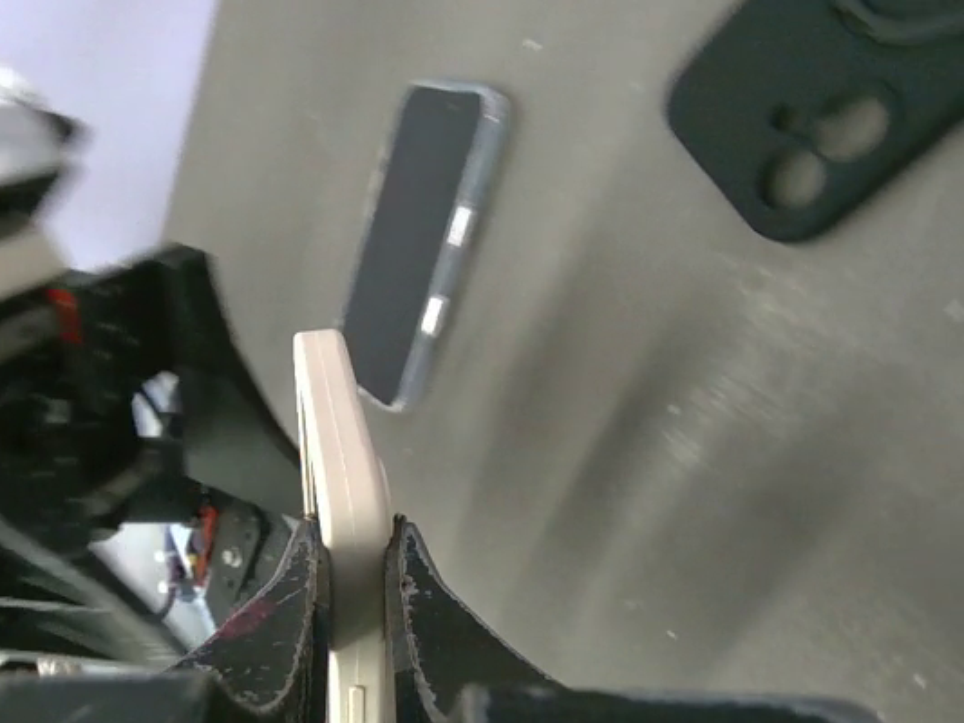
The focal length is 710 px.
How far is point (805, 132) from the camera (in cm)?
19.3
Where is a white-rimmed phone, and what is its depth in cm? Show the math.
Location: (434, 176)
Endpoints: (366, 394), (463, 83)
Apparent span = sqrt((463 - 366)^2 + (394 - 83)^2) = 326 px
Real span ≈ 14.9 cm
Distance = focal length * real span / apparent span = 710 * 14.9 / 326 = 32.5 cm
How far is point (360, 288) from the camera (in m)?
0.367
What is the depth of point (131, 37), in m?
0.608
